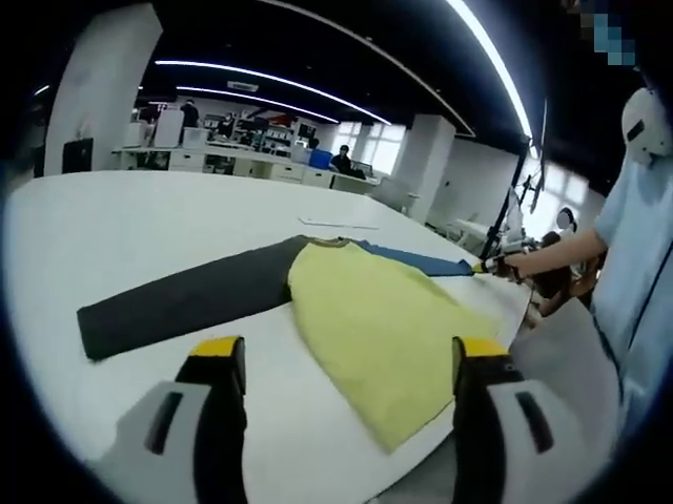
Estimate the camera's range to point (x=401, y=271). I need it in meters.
About 0.483 m
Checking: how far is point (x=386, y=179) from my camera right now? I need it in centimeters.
About 315.3 cm
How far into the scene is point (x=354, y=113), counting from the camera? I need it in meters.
About 5.757 m
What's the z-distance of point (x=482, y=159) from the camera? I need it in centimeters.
About 414.2 cm
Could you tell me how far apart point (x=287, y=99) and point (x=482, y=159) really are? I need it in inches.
About 211.8 in
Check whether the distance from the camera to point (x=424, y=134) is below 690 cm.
Yep
